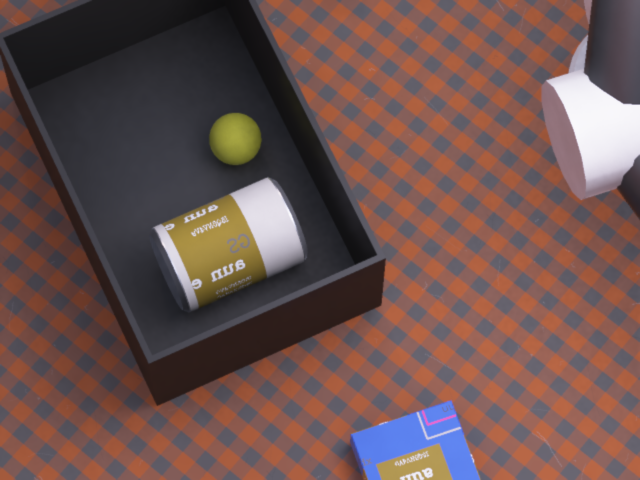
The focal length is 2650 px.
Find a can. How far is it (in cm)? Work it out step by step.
Pixel: (228, 244)
Endpoints: (163, 273), (295, 215)
Span in pixels = √((295 - 163)² + (273 - 215)²) = 144 px
Actual span ≈ 11.5 cm
Depth = focal length × actual span / span in pixels = 2650 × 11.5 / 144 = 211.6 cm
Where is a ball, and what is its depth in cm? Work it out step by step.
Pixel: (235, 138)
Endpoints: (209, 139), (260, 139)
Span in pixels = 260 - 209 = 51 px
Actual span ≈ 4.2 cm
Depth = focal length × actual span / span in pixels = 2650 × 4.2 / 51 = 218.2 cm
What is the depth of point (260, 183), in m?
2.12
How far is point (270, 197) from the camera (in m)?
2.10
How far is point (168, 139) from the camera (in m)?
2.20
